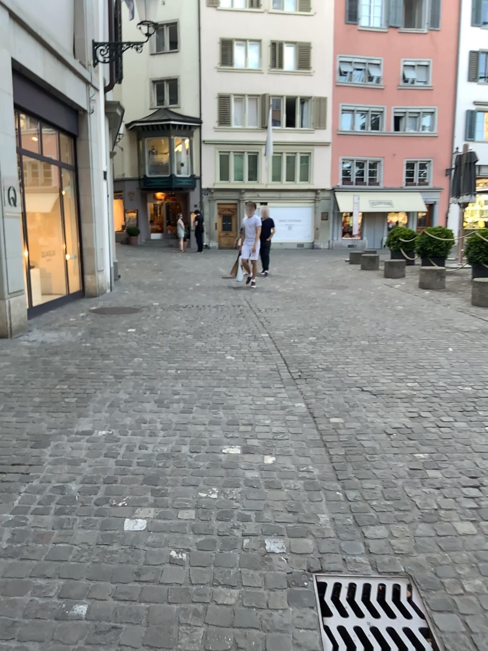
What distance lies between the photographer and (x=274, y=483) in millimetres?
2807

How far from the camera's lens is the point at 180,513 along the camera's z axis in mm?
2482

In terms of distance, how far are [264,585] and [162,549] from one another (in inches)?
17.6

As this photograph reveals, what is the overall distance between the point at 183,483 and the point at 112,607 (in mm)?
915

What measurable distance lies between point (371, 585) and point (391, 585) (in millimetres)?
76

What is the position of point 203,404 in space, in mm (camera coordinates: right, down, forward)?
(-289, 625, 3965)

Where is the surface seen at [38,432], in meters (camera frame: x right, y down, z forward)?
(-1.27, 0.71, 3.37)

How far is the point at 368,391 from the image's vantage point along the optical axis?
4258 mm

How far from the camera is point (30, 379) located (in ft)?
14.5

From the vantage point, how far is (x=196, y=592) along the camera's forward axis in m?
1.98

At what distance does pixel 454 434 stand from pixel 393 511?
1046 mm

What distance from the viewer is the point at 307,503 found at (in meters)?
2.62

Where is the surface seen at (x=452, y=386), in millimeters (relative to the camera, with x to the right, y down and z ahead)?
(1665, 542, 4332)

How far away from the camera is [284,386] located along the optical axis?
4.39 meters

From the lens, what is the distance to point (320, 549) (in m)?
2.27

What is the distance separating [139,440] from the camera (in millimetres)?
3291

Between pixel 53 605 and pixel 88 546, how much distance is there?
33 centimetres
